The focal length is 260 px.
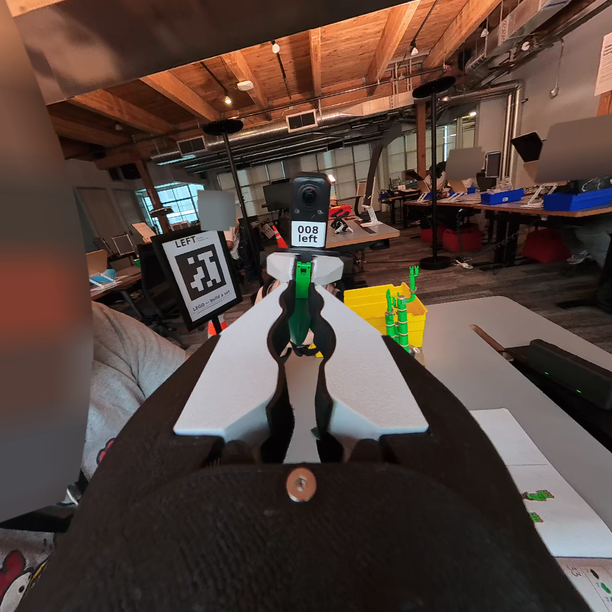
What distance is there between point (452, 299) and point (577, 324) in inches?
33.06

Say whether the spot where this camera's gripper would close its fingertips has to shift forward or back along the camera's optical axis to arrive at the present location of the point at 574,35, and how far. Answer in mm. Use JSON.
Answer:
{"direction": "forward", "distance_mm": 4166}

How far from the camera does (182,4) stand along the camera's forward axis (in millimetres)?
2151

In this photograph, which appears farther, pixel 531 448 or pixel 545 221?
pixel 545 221

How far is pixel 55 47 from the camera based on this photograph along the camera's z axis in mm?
2319

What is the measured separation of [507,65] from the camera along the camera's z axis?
495.0 centimetres

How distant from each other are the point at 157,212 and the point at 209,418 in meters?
4.605

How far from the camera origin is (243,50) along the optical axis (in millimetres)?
4067

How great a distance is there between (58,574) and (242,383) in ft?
0.149

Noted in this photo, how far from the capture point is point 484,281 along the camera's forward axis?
2.633 meters

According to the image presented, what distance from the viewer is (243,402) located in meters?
0.071

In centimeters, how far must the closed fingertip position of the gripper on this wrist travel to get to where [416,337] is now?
53.8

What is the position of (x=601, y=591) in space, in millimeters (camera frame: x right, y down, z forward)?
(267, 258, 233)

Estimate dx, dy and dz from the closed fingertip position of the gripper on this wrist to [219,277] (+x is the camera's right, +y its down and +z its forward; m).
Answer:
(-0.307, -0.088, 0.766)

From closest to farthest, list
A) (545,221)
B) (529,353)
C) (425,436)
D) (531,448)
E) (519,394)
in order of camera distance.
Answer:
(425,436) → (531,448) → (519,394) → (529,353) → (545,221)

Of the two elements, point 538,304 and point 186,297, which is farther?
point 538,304

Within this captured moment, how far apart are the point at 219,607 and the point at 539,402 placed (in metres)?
0.577

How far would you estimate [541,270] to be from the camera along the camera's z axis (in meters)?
2.609

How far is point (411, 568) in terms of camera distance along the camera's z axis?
0.040 meters

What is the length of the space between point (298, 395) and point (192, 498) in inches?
20.86

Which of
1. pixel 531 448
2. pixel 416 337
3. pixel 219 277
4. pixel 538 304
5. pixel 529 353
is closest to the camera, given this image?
pixel 531 448

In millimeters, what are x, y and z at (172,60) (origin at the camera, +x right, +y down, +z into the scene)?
(-1201, -2213, 2311)

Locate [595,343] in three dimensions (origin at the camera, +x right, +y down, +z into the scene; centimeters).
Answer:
(174.6, 22.4, 154.7)

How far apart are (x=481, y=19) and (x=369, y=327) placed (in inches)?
247.34

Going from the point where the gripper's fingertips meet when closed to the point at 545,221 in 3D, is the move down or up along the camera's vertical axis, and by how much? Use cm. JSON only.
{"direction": "up", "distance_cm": 61.5}

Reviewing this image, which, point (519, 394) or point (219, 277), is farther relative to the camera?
point (219, 277)

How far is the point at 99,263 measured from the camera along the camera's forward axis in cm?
246.4
